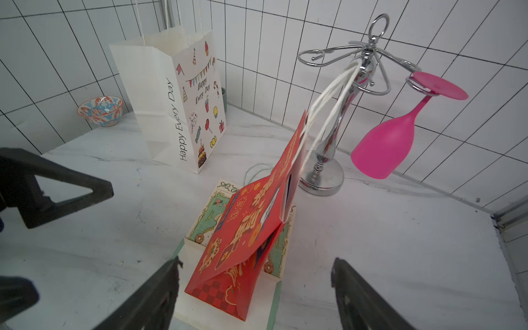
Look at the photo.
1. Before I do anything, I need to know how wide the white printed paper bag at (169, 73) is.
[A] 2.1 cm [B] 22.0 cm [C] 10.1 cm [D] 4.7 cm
B
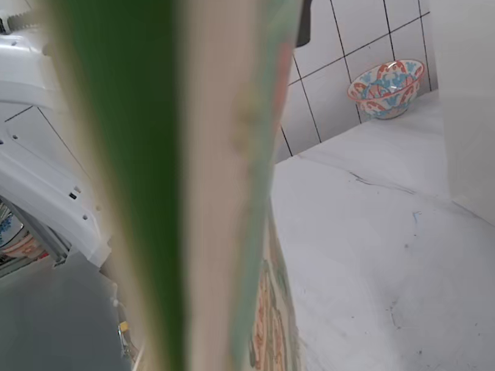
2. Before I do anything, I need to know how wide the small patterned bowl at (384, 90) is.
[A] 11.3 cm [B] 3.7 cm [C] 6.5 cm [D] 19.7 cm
A
